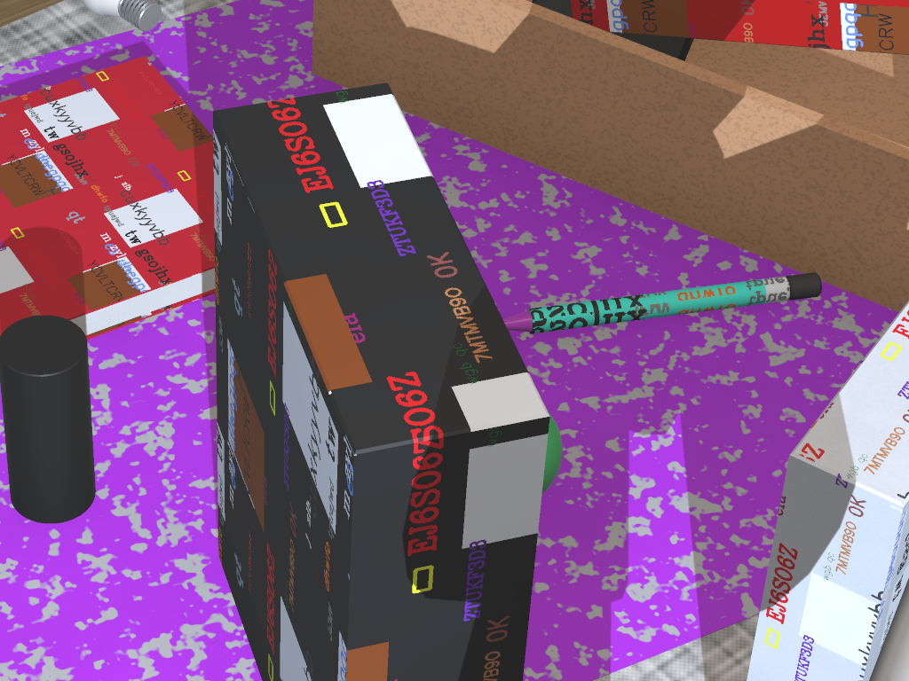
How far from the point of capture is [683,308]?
3.598 ft

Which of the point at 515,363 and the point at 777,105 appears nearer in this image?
the point at 515,363

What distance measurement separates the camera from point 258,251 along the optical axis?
0.827m

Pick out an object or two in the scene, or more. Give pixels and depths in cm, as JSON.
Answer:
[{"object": "box", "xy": [365, 407], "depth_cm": 76.4}]

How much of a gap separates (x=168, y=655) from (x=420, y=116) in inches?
12.32

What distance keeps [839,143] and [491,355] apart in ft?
1.094

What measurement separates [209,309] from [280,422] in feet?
0.842

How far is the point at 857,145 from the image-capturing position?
107.0cm

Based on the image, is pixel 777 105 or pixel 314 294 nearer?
pixel 314 294

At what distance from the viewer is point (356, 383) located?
77.1cm

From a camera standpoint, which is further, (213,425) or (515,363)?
(213,425)

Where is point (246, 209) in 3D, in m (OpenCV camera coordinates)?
(-0.062, -0.039, 0.834)

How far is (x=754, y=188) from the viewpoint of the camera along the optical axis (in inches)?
43.72

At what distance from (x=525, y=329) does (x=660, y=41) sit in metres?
0.190

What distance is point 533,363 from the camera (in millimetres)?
1079

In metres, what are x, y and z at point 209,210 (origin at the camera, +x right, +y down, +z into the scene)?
(-0.098, -0.052, 1.112)

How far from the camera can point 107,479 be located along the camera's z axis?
102.3 cm

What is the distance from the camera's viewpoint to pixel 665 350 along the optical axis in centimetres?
108.7
